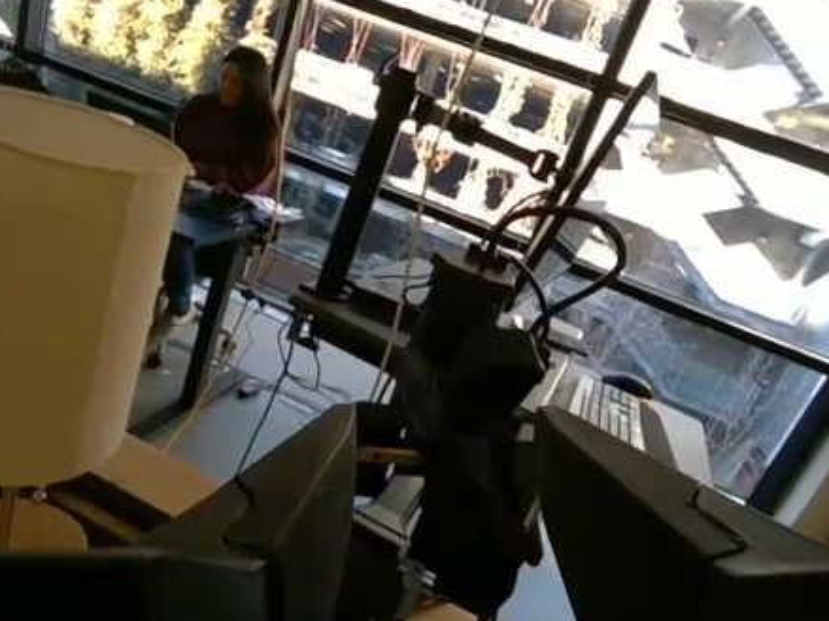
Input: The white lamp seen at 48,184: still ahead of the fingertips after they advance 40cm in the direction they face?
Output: no
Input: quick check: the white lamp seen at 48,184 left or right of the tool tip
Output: Left!
